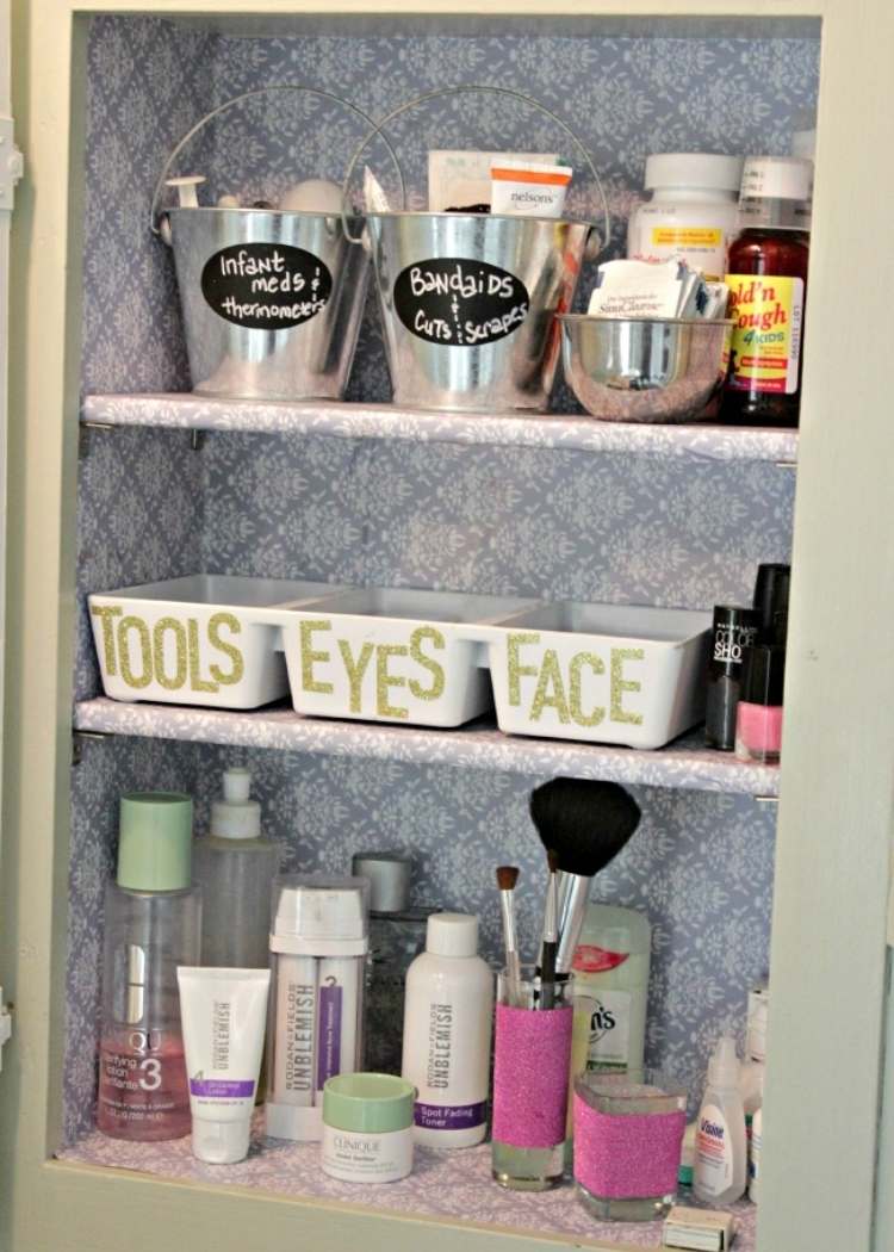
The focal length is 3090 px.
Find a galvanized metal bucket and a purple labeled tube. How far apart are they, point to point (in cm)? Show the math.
Galvanized metal bucket: at (475, 295), depth ~ 153.0 cm
Purple labeled tube: at (315, 997), depth ~ 161.8 cm
Offset in the image plane ~ 36.8 cm
Depth offset = 161.8 - 153.0 = 8.8 cm
Straight-line distance = sqrt(offset in the image plane**2 + depth offset**2) = sqrt(36.8**2 + 8.8**2) = 37.8 cm
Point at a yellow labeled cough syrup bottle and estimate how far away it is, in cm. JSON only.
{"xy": [768, 292], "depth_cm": 150.6}
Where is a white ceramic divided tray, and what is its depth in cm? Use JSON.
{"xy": [410, 655], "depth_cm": 154.6}
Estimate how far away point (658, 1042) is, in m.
1.684
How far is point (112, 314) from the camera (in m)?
1.587
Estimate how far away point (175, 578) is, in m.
1.695
